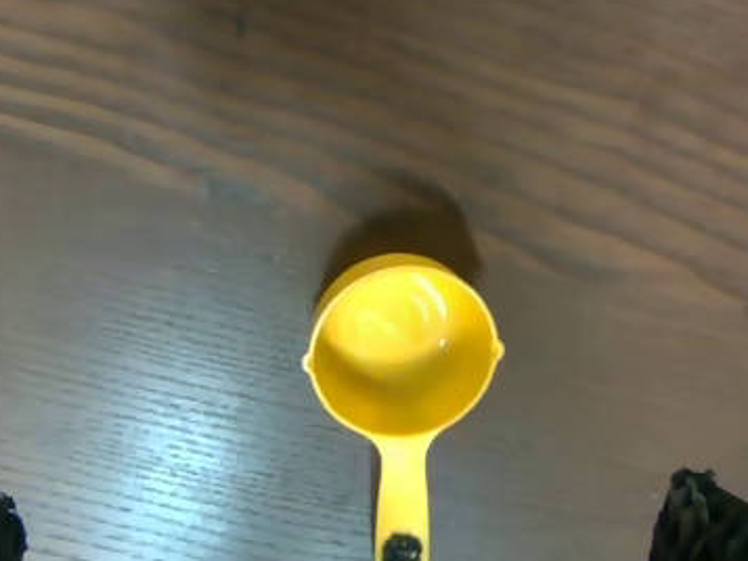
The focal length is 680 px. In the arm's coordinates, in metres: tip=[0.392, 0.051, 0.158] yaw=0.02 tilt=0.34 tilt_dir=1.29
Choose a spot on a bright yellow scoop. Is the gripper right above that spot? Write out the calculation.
Bright yellow scoop: pixel (405, 346)
Going straight down, the gripper lands at: (294, 314)
Gap right in the image ≈ 0.042 m
Gap up in the image ≈ -0.012 m
Image right, in the arm's axes = (cos(yaw), sin(yaw)) = (cos(0.02), sin(0.02)) = (1.000, 0.020)
Image up, in the arm's axes = (-sin(yaw), cos(yaw)) = (-0.020, 1.000)
Move = gap right × image right + gap up × image up = 0.042 × (1.000, 0.020) + (-0.012) × (-0.020, 1.000) = (0.042, -0.011) m
Goal = tip + move = (0.392, 0.051) + (0.042, -0.011) = (0.434, 0.040) m
Distance to move = √(0.042² + (-0.011)²) = 0.043 m
Lined up (within 0.02 m)? 0.043 ≥ 0.02, so no
